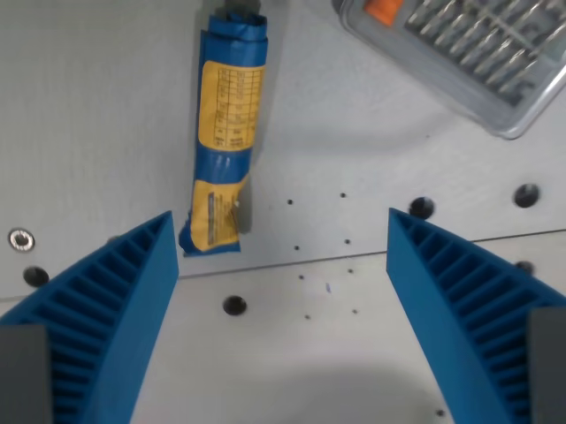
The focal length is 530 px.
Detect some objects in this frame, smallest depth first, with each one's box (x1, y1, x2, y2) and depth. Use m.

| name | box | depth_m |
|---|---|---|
| blue and yellow pouch | [179, 14, 268, 255] | 0.285 |
| clear plastic drill bit case | [340, 0, 566, 139] | 0.313 |

